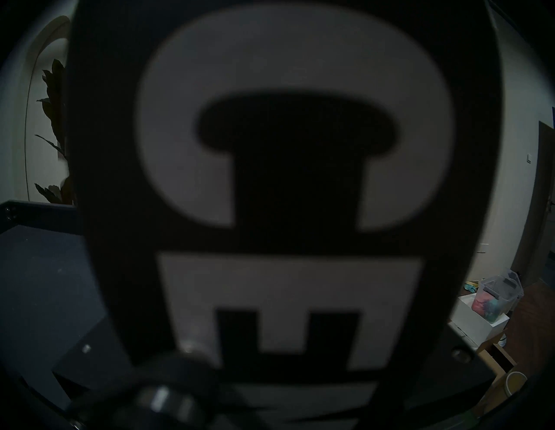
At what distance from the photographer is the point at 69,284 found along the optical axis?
0.720ft

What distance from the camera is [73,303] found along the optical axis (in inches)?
7.63

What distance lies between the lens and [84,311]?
0.626 feet
